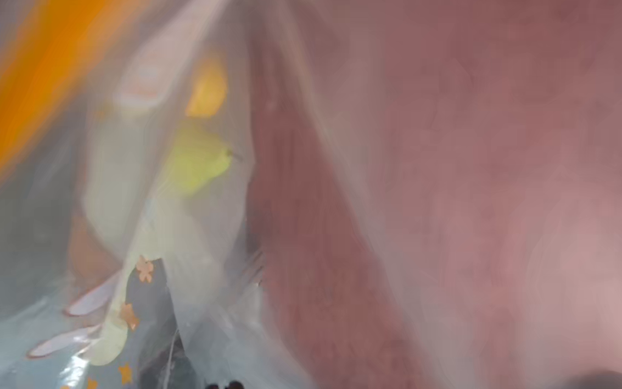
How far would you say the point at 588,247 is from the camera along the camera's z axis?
58.9cm

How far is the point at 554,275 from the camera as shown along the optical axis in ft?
1.996

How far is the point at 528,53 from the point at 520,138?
0.102m

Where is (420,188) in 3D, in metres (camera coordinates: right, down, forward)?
(0.157, -0.010, 0.621)

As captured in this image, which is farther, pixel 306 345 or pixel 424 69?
pixel 306 345

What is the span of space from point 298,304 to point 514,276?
34.1 cm

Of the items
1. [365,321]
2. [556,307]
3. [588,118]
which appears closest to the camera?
[588,118]

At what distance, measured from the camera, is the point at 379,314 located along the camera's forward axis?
0.691m

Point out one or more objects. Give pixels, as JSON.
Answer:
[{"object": "yellow-green pear", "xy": [196, 162]}]

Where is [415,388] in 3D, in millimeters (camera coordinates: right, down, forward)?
(170, 316, 710)

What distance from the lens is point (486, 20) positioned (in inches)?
21.64

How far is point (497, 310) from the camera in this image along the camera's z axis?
64.0 cm

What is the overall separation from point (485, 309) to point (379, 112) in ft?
1.063

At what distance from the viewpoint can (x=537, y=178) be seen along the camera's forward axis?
0.583 m

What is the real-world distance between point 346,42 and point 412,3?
0.096 meters

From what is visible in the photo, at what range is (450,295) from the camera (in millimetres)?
652

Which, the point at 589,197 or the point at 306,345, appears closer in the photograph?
the point at 589,197

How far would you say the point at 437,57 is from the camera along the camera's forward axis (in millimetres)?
572
